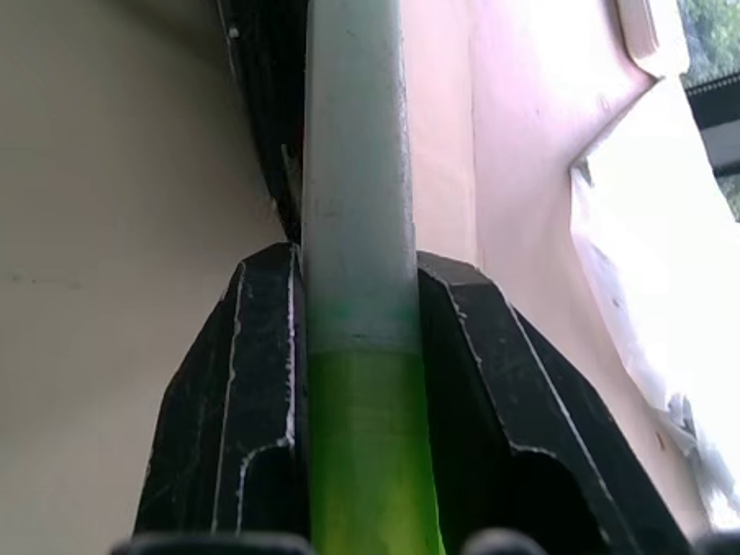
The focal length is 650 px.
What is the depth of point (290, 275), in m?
0.087
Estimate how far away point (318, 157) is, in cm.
10.0
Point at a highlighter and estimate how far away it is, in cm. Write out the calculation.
Location: (356, 166)
Opposite edges: (302, 262), (415, 252)
Apparent size = √((415 − 302)² + (262 − 252)²) = 113 px
Physical size ≈ 1.6 cm
Depth = focal length × physical size ÷ apparent size = 650 × 1.6 ÷ 113 = 9.2 cm
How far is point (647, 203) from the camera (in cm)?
47.3
